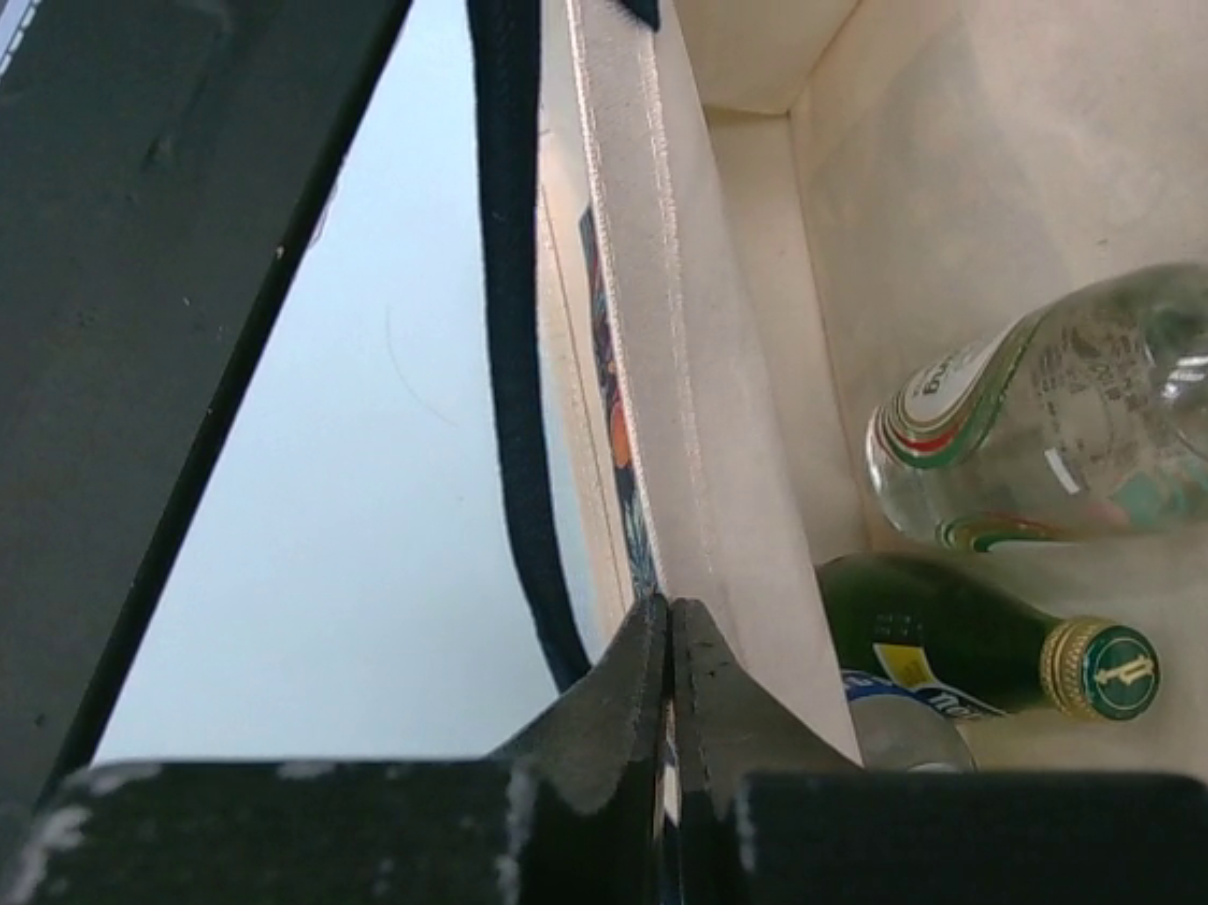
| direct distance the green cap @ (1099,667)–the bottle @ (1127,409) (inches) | 2.6 |
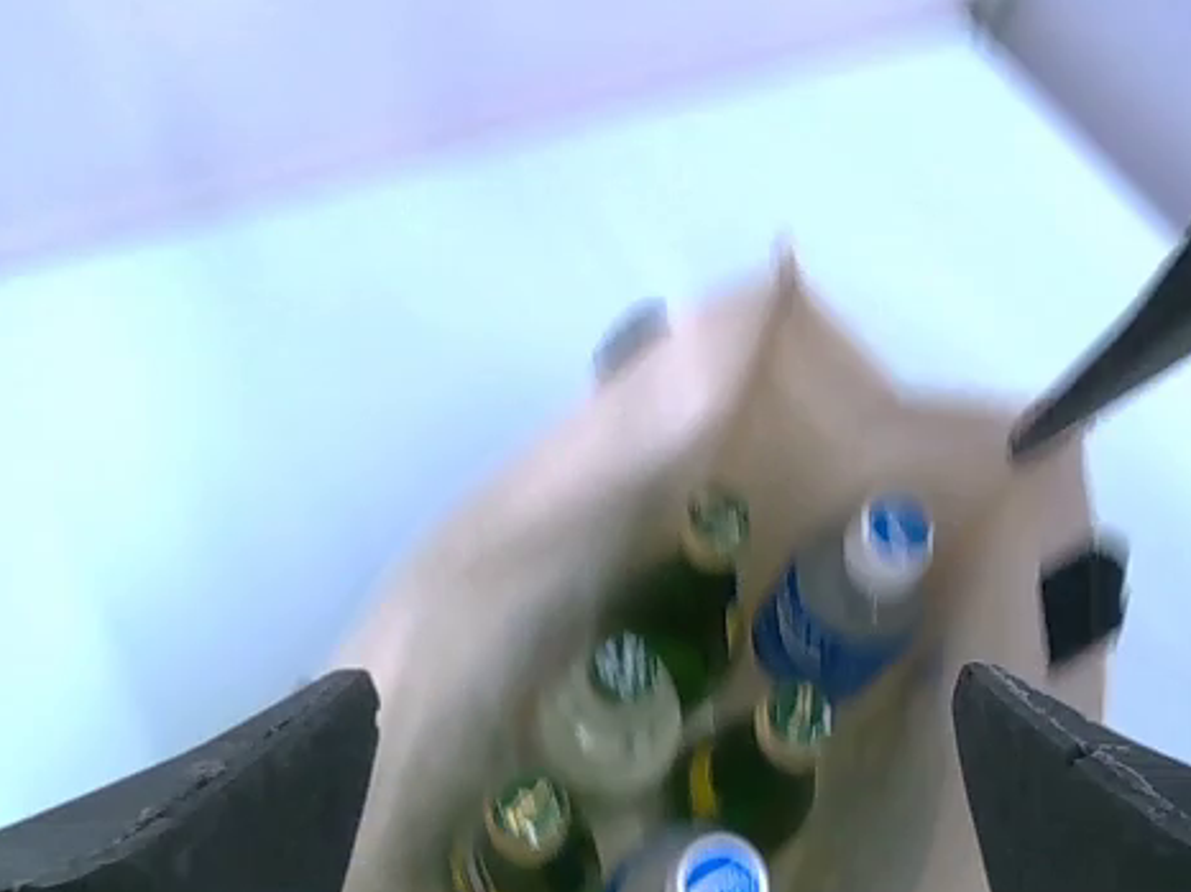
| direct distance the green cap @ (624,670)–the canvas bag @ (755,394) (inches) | 5.0 |
